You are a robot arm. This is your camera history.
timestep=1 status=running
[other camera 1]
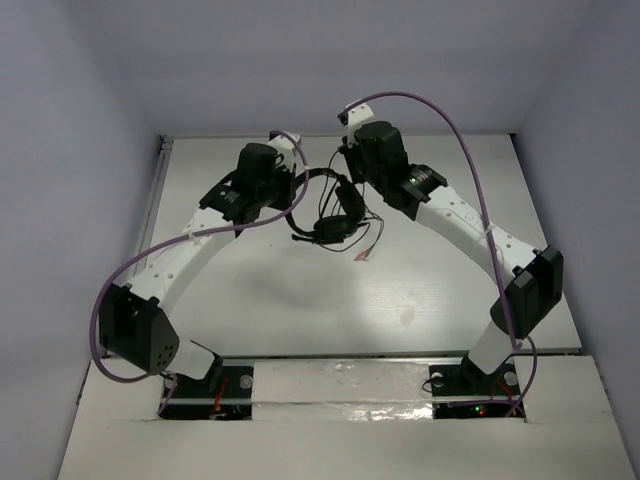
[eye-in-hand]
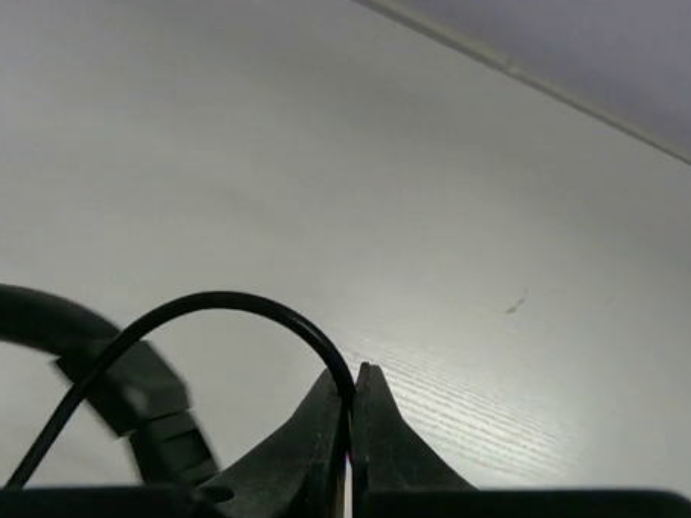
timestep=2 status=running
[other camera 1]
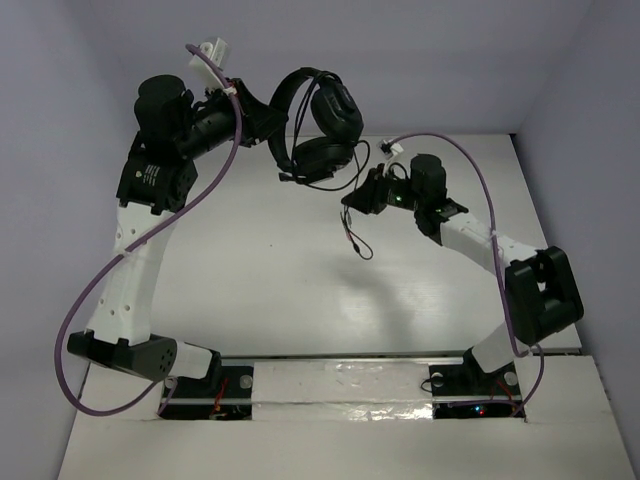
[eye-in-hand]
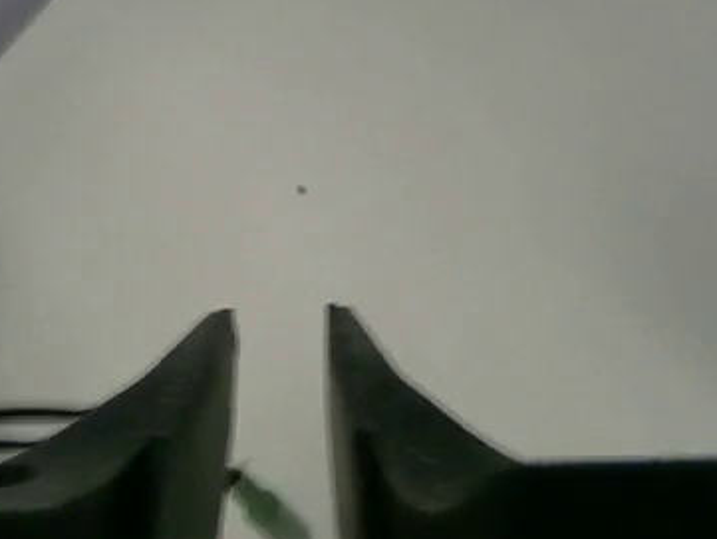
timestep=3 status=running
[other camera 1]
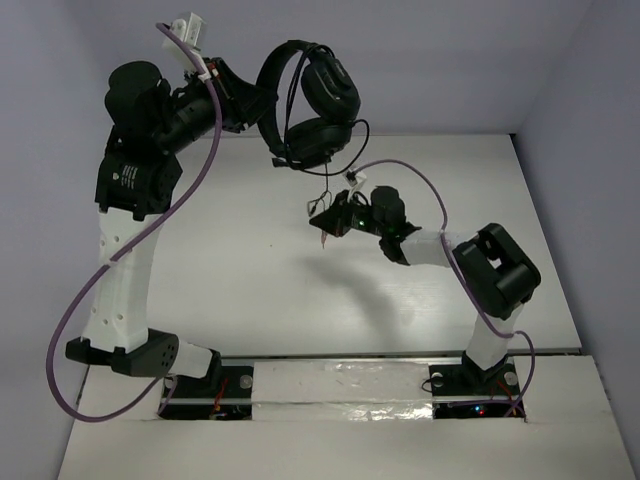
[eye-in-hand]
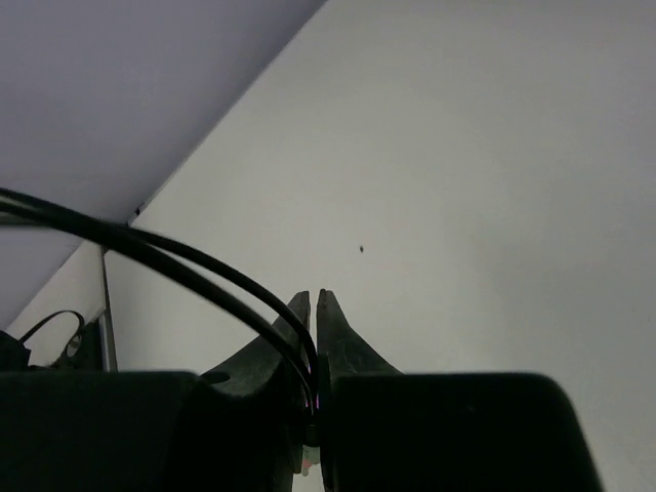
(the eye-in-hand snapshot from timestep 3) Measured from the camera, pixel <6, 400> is 0.032 m away.
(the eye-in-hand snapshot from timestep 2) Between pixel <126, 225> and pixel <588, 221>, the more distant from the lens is pixel <126, 225>.
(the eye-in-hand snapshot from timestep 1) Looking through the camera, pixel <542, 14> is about 0.480 m away.
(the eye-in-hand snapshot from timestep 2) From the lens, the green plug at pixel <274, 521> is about 0.363 m away.
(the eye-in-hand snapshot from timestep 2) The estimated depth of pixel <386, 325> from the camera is 0.368 m.
